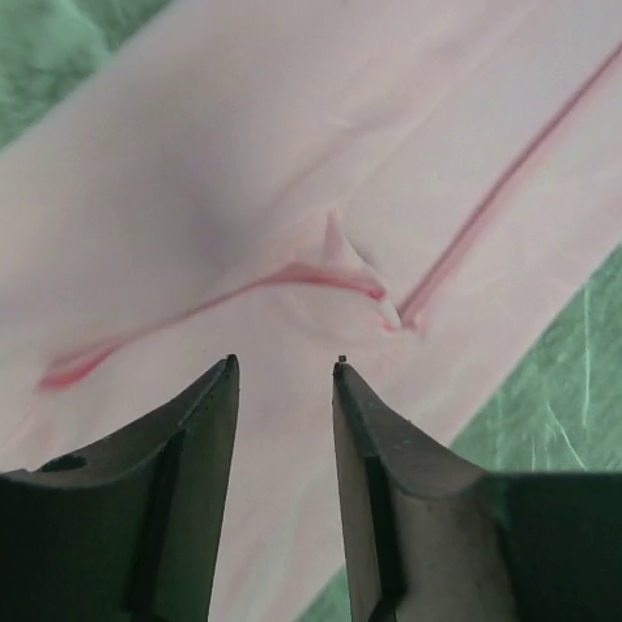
**Question:** Please say distance from gripper finger tip until the pink cloth seen at 297,180. Measure in millimetres.
**Answer:** 102 millimeters.

